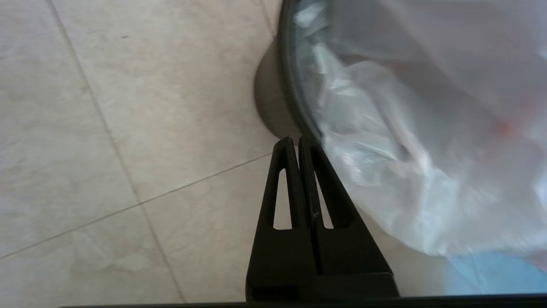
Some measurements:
quick q: the point at x=201, y=196 under 30 cm from the cam? True or false?
False.
Which of the point at x=155, y=281 and the point at x=35, y=57 is the camera farther from?
point at x=155, y=281
how far is the point at x=38, y=102 from the point at x=201, y=196 in real life
Answer in centimeters. Round it.
27
distance from camera to the point at x=149, y=35? Answer in centimeters. Round it.
43
Give me the range from the camera to the point at x=15, y=228. Answer in centimeters. Round it.
41
